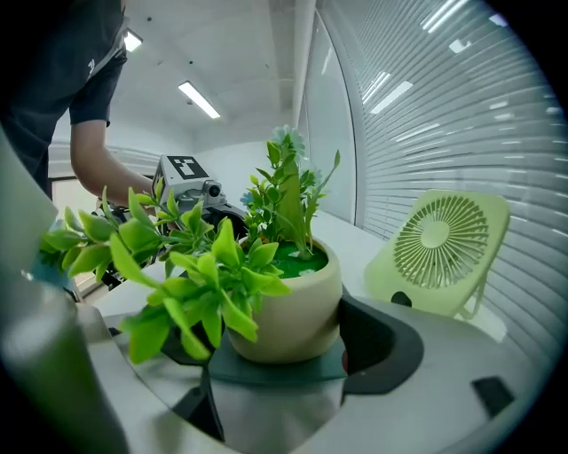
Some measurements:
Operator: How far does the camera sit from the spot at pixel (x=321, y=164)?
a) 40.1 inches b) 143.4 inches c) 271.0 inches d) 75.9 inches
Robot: a) 40.1 inches
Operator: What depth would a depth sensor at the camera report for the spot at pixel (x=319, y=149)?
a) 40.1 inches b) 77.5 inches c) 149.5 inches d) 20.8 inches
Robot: a) 40.1 inches
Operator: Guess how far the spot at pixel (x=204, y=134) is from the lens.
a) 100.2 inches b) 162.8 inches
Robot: a) 100.2 inches
